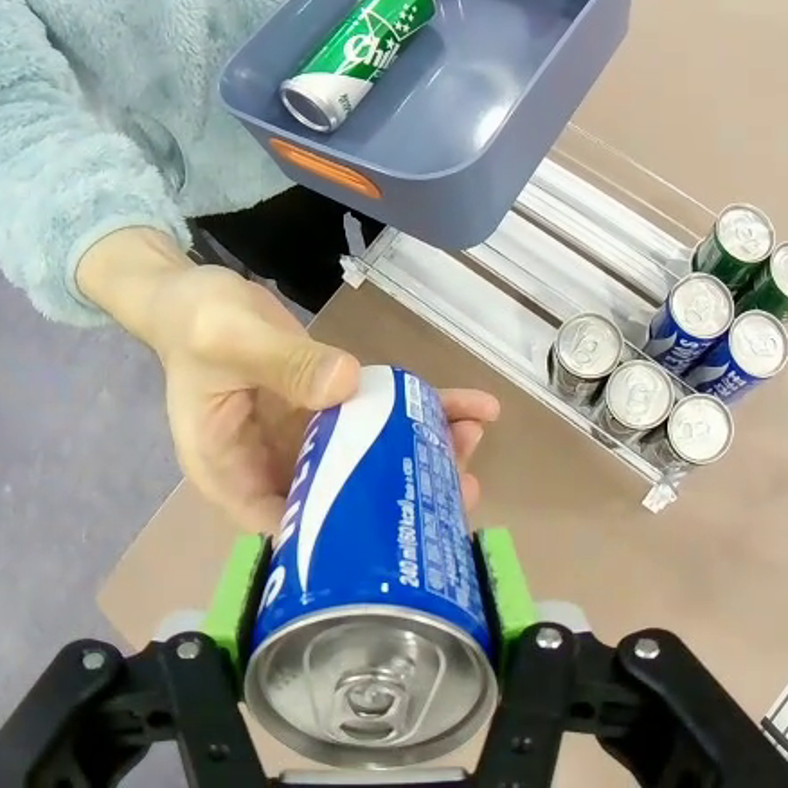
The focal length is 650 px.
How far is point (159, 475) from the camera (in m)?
1.585
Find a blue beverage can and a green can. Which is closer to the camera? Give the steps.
Blue beverage can: pixel (369, 671), depth ≈ 10.8 cm
Green can: pixel (339, 76), depth ≈ 41.4 cm
Comparison: 10.8 < 41.4
Answer: blue beverage can
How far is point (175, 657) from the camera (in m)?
0.099
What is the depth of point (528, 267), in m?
0.618
